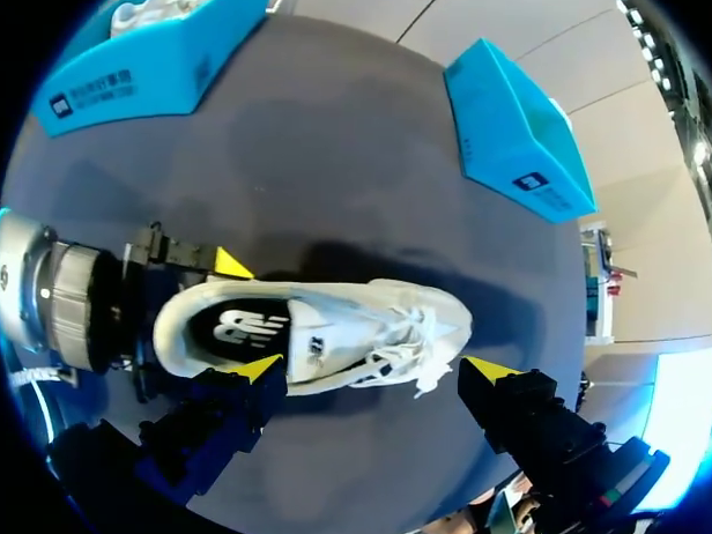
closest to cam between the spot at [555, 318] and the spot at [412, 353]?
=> It looks like the spot at [412, 353] is nearer.
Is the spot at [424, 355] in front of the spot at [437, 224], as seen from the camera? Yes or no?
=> yes
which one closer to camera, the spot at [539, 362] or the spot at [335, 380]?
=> The spot at [335, 380], it seems.
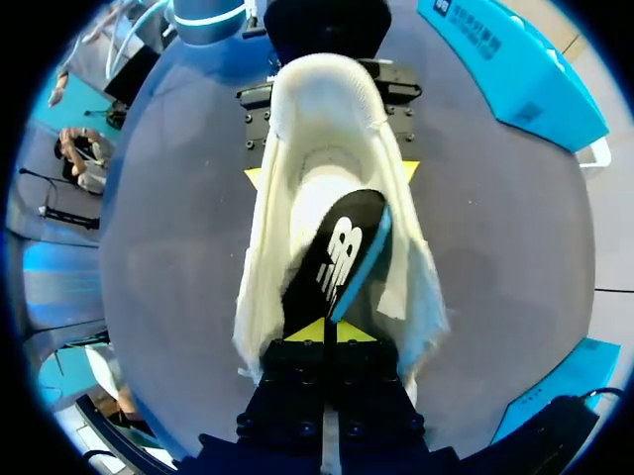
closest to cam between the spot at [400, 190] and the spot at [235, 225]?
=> It looks like the spot at [400, 190] is nearer.
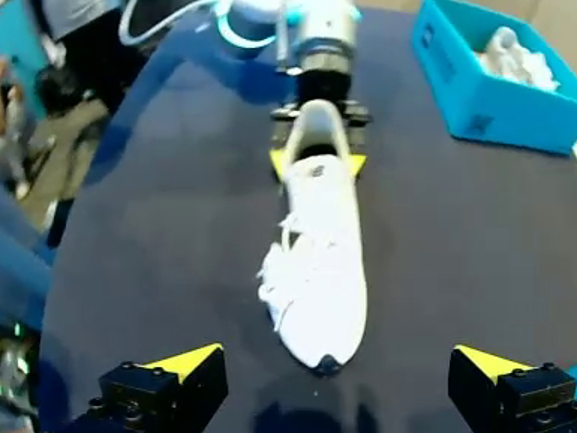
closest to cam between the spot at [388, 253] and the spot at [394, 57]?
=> It looks like the spot at [388, 253] is nearer.
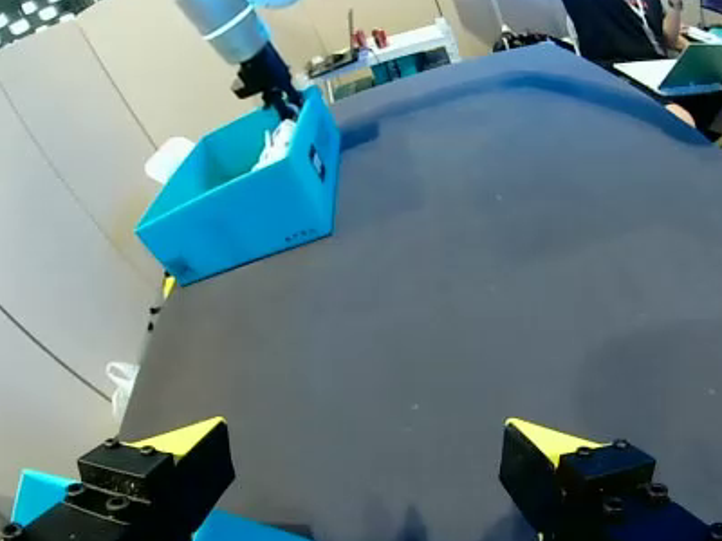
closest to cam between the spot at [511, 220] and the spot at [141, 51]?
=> It looks like the spot at [511, 220] is nearer.
